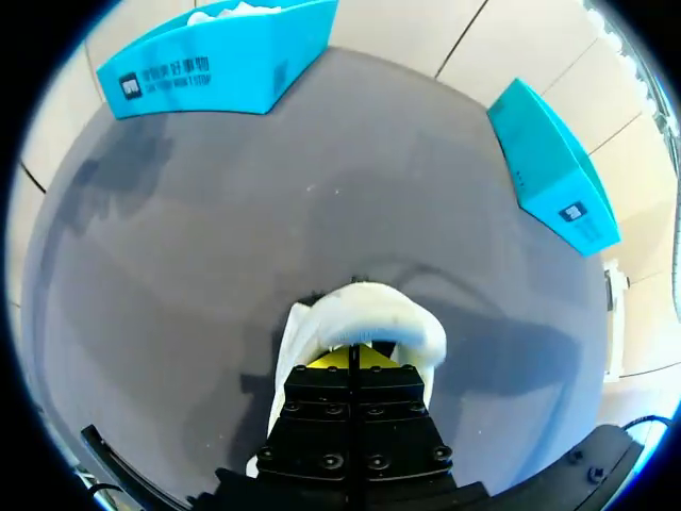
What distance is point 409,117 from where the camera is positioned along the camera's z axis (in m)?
0.285

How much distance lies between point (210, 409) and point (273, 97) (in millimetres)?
344

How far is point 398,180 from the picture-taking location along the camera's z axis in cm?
23.8

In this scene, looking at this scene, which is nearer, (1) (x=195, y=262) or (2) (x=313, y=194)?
(1) (x=195, y=262)

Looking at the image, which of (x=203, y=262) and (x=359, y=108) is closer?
(x=203, y=262)

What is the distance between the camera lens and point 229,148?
199 millimetres

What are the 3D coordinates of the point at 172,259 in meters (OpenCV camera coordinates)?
(-0.167, -0.003, 0.155)

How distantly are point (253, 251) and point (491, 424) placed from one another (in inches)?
12.85

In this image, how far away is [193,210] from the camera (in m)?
0.172

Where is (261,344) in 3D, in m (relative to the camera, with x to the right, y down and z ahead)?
(-0.075, 0.066, 0.159)

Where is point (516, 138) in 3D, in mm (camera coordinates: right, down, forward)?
(309, -236, 298)

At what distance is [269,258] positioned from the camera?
180 millimetres

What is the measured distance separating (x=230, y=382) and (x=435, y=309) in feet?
0.647

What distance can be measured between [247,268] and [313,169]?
0.119m

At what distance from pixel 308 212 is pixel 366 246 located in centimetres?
6.3

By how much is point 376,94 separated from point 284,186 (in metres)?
0.237

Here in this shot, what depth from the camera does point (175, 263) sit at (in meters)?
0.155

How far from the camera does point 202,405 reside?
0.128 m

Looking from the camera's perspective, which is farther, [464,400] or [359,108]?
[359,108]

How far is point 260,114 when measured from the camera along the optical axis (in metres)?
0.221

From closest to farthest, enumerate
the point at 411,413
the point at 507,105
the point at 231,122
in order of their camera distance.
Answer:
the point at 411,413 → the point at 231,122 → the point at 507,105

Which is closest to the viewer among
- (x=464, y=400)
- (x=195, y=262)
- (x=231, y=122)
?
(x=195, y=262)

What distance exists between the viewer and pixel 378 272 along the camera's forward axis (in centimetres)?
20.1
